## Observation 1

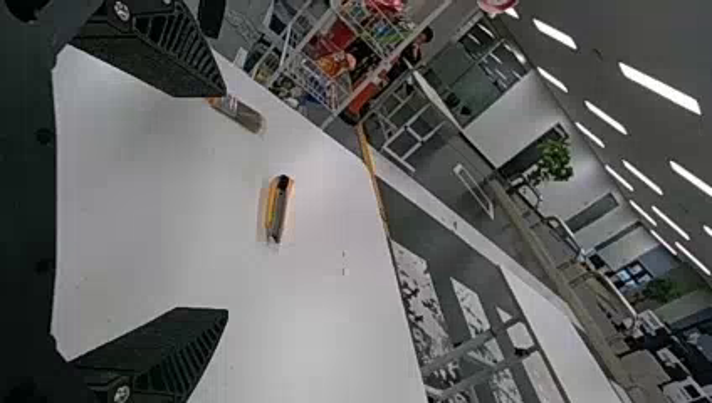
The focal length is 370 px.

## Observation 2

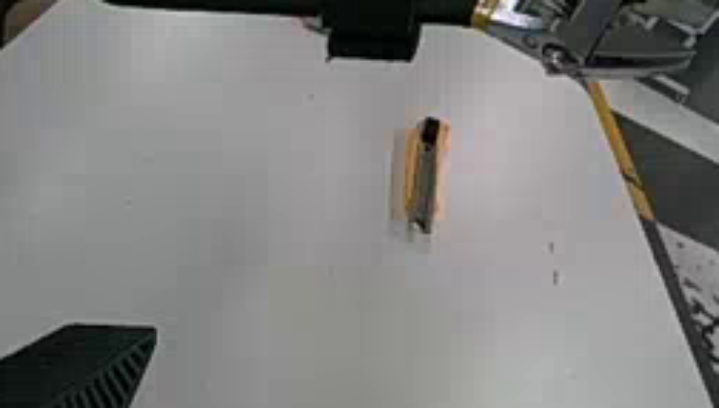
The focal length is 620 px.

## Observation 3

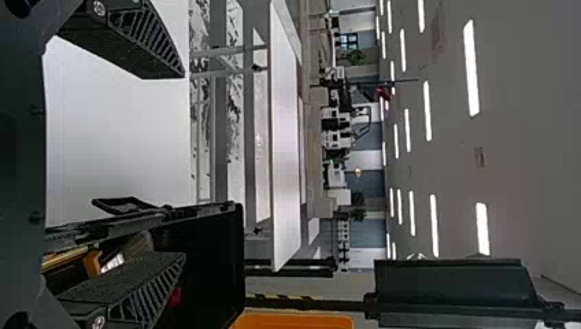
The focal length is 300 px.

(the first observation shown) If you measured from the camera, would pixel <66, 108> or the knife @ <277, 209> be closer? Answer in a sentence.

Pixel <66, 108> is nearer.

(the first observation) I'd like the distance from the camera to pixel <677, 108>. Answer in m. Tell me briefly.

Maybe 4.25 m.

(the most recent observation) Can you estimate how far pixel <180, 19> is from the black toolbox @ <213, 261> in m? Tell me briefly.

Looks like 0.48 m.

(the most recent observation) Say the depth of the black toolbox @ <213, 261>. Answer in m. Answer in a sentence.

It's 0.48 m away.

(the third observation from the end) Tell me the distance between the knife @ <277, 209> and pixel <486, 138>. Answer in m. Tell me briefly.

Around 7.14 m.

